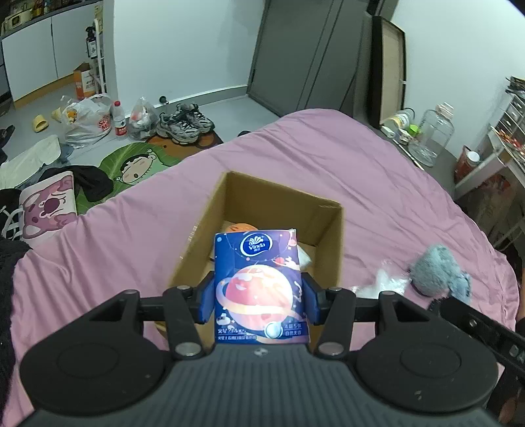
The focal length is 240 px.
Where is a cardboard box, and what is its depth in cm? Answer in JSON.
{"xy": [241, 197], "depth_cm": 32.1}
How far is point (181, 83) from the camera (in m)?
1.204
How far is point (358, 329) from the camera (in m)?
0.286
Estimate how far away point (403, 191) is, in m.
0.492
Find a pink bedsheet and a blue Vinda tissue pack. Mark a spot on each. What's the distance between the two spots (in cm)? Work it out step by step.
Pink bedsheet: pixel (128, 242), depth ≈ 30.7 cm
Blue Vinda tissue pack: pixel (258, 273), depth ≈ 12.3 cm
Offset across the image ≈ 18.3 cm
Depth offset = 30.7 − 12.3 = 18.4 cm
Distance = √(offset across the image² + depth offset²) = √(18.3² + 18.4²) = 26.0 cm
